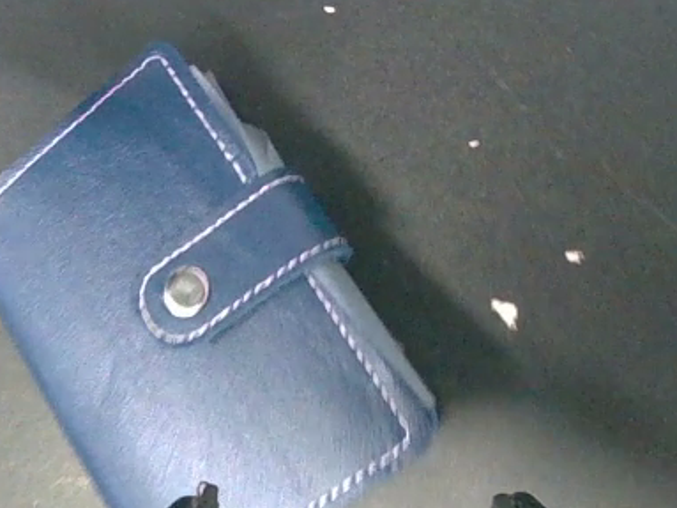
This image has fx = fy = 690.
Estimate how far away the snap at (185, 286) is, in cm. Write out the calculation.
Physical span ≈ 1.0 cm
Edges: (185, 268), (185, 317)
Span in the image = 317 - 268 = 49 px
Depth = focal length × physical span / span in the image = 690 × 1.0 / 49 = 14.1 cm
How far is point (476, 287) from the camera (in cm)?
14.9
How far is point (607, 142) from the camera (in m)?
0.141
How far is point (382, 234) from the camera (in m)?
0.155
